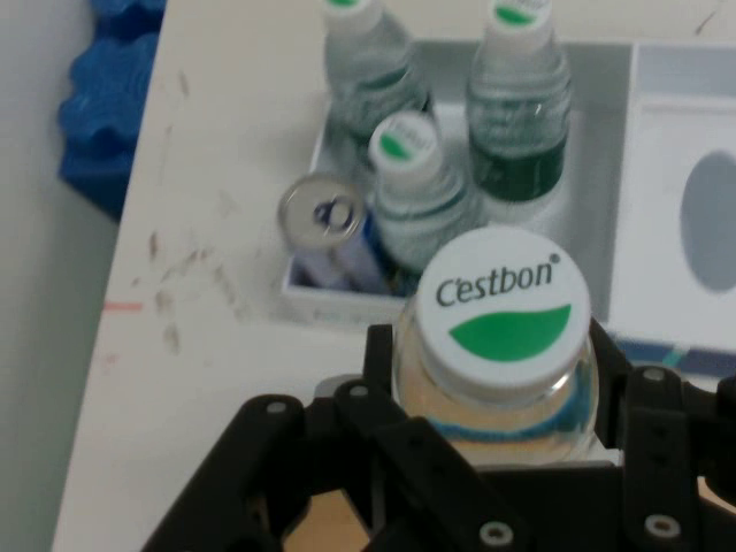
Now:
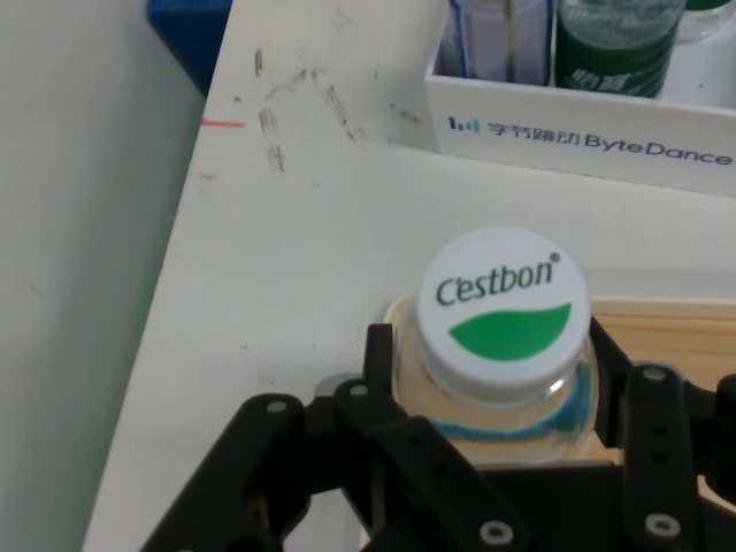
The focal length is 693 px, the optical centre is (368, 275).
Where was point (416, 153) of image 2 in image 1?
[295, 328]
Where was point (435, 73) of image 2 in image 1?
[290, 283]
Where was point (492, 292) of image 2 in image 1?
moved
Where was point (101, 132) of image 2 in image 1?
[19, 304]
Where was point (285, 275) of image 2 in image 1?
[183, 452]
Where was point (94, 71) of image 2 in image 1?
[9, 249]
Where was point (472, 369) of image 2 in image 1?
moved
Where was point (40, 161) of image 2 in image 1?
out of view
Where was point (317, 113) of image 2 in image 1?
[207, 292]
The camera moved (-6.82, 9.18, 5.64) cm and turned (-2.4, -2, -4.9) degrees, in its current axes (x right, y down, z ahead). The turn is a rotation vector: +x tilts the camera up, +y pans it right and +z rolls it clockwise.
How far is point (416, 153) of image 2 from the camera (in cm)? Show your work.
Same point in image 1: (295, 328)
Lens distortion: small
Without the rotation = (295, 328) rotated by (2.4, 2, 4.9) degrees = (316, 293)
Parallax in y = 293 - 153 = 140 px
Pixels from centre = 293 - 275 = 18 px
Depth = (focal length * move down - pixels from centre * move ahead) / parallax = (693 * 9.18 - 18 * 5.64) / 140 = (6361.74 - 101.52) / 140 = 6260.22 / 140 = 44.7 cm
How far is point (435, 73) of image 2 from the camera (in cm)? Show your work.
Same point in image 1: (290, 283)
Lens distortion: small
Without the rotation = (290, 283) rotated by (2.4, 2, 4.9) degrees = (315, 248)
Parallax in y = 248 - 73 = 175 px
Pixels from centre = 248 - 275 = -27 px
Depth = (focal length * move down - pixels from centre * move ahead) / parallax = (693 * 9.18 - (-27) * 5.64) / 175 = (6361.74 - (-152.28)) / 175 = 6514.02 / 175 = 37.2 cm
